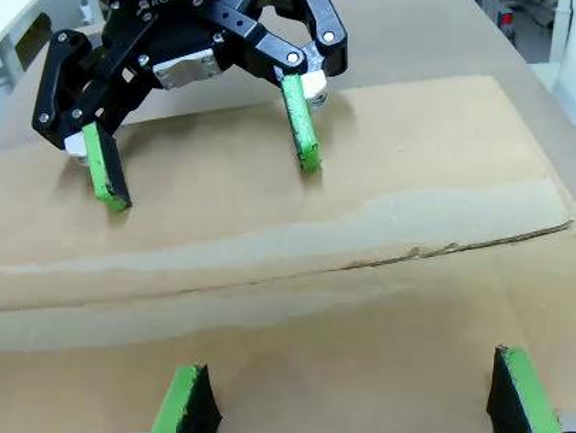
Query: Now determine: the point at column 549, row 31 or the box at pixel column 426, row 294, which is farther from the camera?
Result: point at column 549, row 31
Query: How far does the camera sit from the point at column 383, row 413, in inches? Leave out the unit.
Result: 5.9
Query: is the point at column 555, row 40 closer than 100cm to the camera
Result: No.
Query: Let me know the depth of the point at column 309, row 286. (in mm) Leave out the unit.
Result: 190
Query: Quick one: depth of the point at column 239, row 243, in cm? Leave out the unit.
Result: 21.0
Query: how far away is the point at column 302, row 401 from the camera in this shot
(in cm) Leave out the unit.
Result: 15.7
